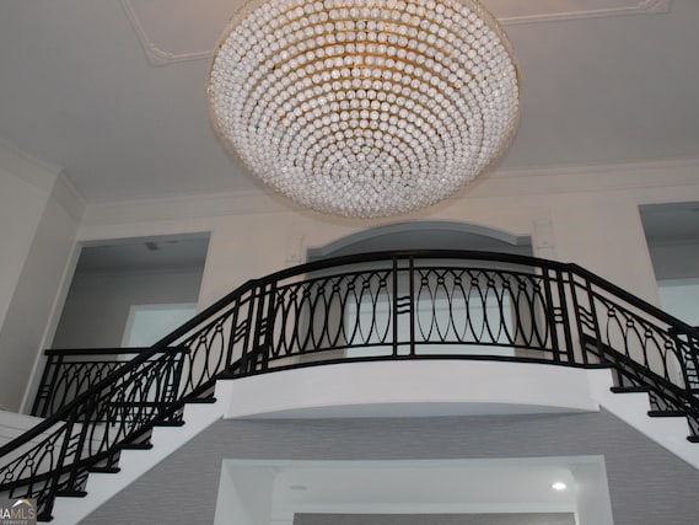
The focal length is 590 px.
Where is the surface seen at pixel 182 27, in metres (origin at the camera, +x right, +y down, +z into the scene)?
(-1.55, -2.18, 5.48)

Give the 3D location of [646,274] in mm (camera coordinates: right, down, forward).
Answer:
(3196, 132, 6318)

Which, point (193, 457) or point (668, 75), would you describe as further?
point (668, 75)

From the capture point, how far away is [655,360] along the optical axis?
589cm

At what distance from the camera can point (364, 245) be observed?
867 cm

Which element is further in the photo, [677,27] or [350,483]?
[350,483]

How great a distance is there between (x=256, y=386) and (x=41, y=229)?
13.1 feet

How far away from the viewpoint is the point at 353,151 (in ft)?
9.34

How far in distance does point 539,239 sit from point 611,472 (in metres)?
3.17

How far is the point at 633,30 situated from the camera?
17.6 feet

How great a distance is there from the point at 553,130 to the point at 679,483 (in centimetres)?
396

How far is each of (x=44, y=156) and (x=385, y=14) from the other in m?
5.96

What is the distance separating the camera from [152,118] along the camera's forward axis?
657cm

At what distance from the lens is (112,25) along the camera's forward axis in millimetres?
5499

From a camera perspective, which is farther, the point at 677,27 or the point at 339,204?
the point at 677,27

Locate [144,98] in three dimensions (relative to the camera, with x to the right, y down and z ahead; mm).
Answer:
(-2197, -1750, 6312)

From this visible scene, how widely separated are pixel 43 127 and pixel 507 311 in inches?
258

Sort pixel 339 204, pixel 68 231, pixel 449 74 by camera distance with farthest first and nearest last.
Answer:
pixel 68 231 > pixel 339 204 > pixel 449 74

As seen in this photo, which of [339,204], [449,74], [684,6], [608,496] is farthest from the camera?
[684,6]

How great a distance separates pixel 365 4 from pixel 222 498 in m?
3.73

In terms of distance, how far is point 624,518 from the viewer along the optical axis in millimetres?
3916

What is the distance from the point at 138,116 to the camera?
21.5 ft

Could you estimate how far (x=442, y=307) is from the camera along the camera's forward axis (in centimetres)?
935
